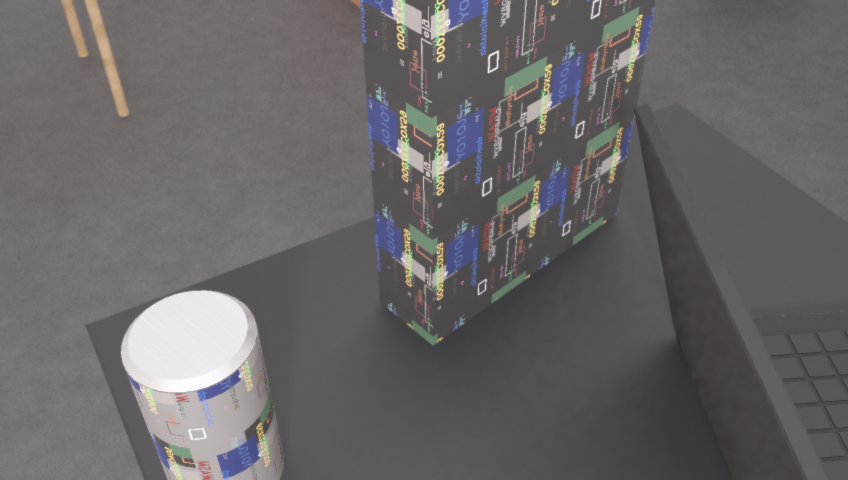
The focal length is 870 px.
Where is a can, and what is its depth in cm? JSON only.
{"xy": [204, 388], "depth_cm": 40.7}
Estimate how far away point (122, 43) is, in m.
2.699
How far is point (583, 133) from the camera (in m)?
0.573
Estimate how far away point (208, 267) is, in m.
1.958
